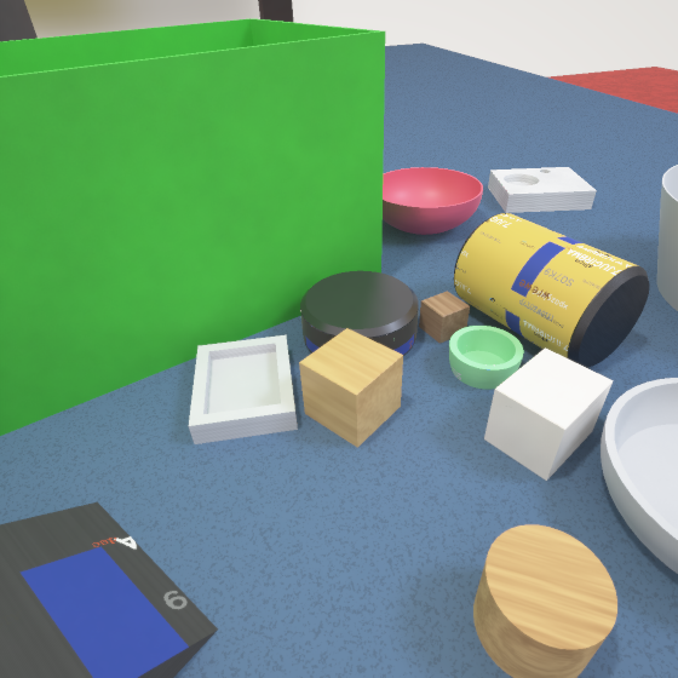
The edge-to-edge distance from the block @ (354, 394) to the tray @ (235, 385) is 0.6 cm.
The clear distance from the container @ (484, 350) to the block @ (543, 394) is 1.5 cm.
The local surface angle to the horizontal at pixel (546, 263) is 34 degrees.
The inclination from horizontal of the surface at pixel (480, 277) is 79 degrees.
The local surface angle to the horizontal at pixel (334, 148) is 90 degrees.
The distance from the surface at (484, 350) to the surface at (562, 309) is 6.4 cm.
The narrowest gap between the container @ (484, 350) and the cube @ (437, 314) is 1.3 cm.
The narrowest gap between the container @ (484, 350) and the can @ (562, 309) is 0.7 cm.
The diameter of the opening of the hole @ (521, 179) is 3.9 cm.
